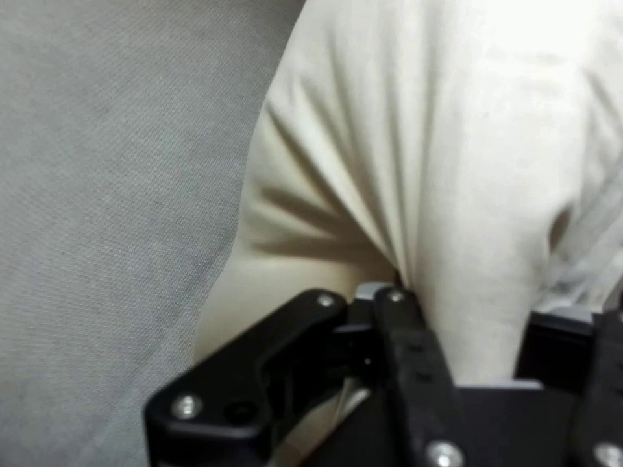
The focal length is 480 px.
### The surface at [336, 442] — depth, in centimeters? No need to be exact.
8 cm

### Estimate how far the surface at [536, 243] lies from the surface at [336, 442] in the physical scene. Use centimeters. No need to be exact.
8 cm

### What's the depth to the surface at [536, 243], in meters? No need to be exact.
0.12 m

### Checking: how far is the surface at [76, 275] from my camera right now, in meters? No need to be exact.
0.39 m

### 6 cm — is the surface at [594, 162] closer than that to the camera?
no

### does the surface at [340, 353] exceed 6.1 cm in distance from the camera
yes

